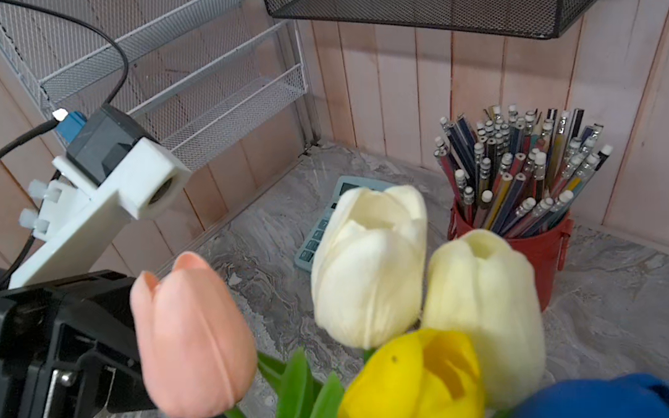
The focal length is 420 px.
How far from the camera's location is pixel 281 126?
2.553 ft

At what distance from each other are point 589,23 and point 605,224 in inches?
8.94

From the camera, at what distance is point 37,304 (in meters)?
0.164

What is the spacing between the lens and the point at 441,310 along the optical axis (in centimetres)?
11.1

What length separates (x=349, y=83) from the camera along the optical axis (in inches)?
27.85

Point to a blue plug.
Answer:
(69, 125)

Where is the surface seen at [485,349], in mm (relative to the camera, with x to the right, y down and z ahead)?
(37, 33, 106)

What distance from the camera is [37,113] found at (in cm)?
49.3

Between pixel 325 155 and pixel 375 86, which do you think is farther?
pixel 325 155

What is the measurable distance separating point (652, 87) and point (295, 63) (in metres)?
0.438

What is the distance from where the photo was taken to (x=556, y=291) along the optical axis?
0.457 meters

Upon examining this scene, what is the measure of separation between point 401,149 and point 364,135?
7.7cm

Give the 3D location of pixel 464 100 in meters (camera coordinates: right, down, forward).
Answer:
(0.173, -0.137, 0.583)

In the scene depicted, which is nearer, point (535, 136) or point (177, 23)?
point (535, 136)

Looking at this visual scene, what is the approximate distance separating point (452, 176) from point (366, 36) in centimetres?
34.3

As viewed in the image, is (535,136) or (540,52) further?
(540,52)

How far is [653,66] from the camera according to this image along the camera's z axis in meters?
0.423

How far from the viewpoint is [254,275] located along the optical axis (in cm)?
56.7
